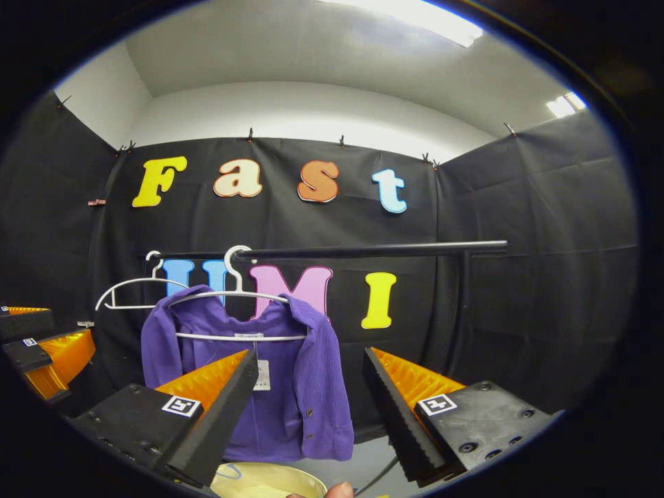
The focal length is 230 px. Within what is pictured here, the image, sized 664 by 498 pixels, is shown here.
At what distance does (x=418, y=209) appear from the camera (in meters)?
1.166

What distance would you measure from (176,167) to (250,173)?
39.7 cm

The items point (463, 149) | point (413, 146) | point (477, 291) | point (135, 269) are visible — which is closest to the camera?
point (135, 269)

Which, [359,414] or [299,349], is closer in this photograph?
[299,349]

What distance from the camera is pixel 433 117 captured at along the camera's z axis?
6.374 feet

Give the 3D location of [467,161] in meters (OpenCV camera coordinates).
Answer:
(0.840, -0.600, 1.056)

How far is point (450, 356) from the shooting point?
0.713 ft

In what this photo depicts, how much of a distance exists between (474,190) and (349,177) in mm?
710

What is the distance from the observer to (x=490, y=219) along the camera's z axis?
87.9 cm

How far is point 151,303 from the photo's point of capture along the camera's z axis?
702 mm

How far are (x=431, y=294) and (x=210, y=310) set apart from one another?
1.001 m

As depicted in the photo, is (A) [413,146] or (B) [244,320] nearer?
(B) [244,320]

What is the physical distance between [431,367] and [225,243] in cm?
116.9

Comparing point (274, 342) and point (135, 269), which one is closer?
point (274, 342)

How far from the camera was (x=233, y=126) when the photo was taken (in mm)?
1173

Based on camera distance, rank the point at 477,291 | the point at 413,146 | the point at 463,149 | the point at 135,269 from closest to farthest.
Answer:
1. the point at 135,269
2. the point at 477,291
3. the point at 413,146
4. the point at 463,149

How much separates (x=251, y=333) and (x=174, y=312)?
0.147 meters

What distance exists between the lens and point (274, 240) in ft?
2.988

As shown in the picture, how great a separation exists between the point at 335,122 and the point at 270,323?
65.12 inches

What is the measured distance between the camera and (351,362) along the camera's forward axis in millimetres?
850

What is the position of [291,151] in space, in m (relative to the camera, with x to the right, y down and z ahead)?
(-0.199, -0.578, 1.040)

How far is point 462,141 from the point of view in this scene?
1972 mm

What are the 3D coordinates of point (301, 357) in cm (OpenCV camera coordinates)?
(-5.0, 21.4, 34.0)
